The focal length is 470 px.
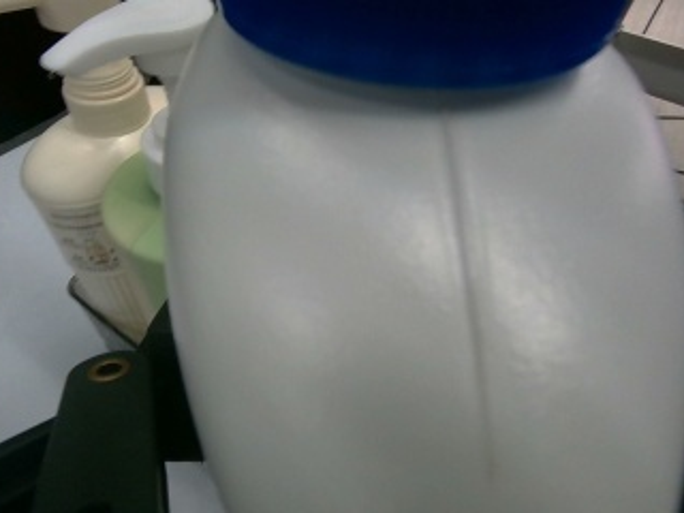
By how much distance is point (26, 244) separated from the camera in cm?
39.2

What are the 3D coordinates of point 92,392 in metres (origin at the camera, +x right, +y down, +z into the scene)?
(-0.039, 0.021, 0.070)

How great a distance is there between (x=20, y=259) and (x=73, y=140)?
0.24 meters

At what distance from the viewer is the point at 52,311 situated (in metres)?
0.35

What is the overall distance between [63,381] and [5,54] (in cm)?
127.9

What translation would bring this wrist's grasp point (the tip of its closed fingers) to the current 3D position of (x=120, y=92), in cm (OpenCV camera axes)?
(-9.9, -7.7, 8.3)

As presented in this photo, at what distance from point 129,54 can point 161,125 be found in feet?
0.09

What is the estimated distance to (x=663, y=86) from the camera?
1386 millimetres

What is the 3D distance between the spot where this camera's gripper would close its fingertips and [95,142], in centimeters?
15.4

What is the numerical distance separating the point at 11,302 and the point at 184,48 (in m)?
0.32

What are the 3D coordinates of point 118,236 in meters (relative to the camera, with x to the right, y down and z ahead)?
(-0.084, -0.008, 0.171)

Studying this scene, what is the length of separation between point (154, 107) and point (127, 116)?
14 mm

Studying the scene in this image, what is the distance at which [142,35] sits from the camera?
0.442ft

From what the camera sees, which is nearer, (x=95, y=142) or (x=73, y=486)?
(x=73, y=486)

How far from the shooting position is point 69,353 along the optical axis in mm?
333

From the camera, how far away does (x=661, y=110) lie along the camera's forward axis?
1.80 m

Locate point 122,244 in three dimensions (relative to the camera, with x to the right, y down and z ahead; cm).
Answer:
(-8.2, -0.4, 17.0)

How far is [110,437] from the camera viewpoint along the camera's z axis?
0.06 meters

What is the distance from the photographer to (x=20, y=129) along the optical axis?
131.3 cm

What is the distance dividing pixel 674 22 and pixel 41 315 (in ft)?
6.13

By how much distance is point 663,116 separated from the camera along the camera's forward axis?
5.821 feet

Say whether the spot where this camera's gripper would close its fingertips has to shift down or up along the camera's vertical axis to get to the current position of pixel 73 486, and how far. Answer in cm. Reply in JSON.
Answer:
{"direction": "down", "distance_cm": 2.2}
